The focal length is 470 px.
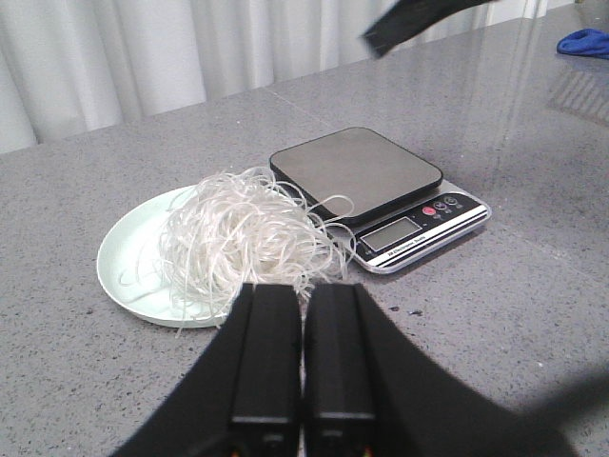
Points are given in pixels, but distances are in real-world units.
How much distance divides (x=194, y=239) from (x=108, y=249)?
0.117m

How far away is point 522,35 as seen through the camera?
94.6cm

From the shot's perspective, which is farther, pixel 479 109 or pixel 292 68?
pixel 292 68

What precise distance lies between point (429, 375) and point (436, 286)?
0.323 metres

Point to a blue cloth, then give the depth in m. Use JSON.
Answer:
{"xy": [585, 43], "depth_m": 0.838}

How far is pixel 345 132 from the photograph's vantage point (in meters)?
0.537

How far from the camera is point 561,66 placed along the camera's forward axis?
79.8 centimetres

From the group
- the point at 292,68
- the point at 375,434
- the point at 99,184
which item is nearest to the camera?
the point at 375,434

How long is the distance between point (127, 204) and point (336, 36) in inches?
19.43

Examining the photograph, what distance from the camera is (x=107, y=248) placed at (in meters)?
0.407

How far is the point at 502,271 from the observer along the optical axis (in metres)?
0.397

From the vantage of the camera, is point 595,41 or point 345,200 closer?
point 345,200

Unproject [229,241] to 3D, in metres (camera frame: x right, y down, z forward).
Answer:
(-0.053, 0.024, 0.328)

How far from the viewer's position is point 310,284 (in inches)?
14.50

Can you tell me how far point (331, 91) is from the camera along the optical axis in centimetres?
73.8

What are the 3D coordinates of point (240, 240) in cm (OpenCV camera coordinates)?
(-4.6, 2.3, 32.9)

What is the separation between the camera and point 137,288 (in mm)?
387

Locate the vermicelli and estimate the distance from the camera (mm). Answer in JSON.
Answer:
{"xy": [244, 237], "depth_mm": 331}

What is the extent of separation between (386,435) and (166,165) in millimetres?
529
